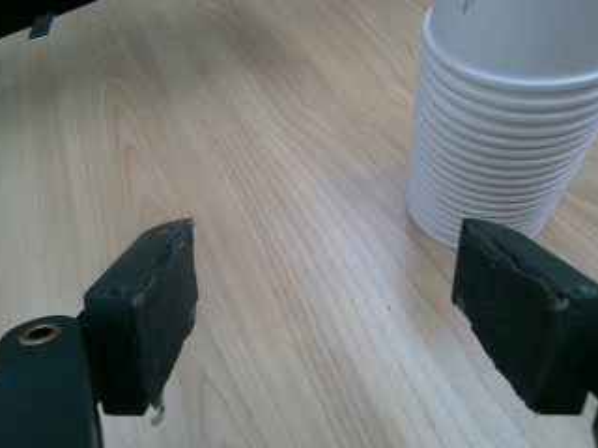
Q: Camera-to-point at (81, 105) range? Use inches.
A: ~13.1 inches
Q: Camera-to-point at (253, 301) range? Use inches.
A: ~8.3 inches
Q: Camera-to-point at (550, 32) range? Use inches.
A: ~4.6 inches
Q: Camera-to-point at (242, 23) range? Use inches.
A: ~14.5 inches
Q: Camera-to-point at (32, 167) range? Use inches.
A: ~11.8 inches
Q: Camera-to-point at (591, 191) range? Use inches.
A: ~8.5 inches
Q: Give me the range from the camera to the point at (129, 107). Use inches.
A: ~12.7 inches
Q: Give the 3D distance separating the point at (591, 191) and the point at (32, 167). Use inches.
A: ~14.4 inches
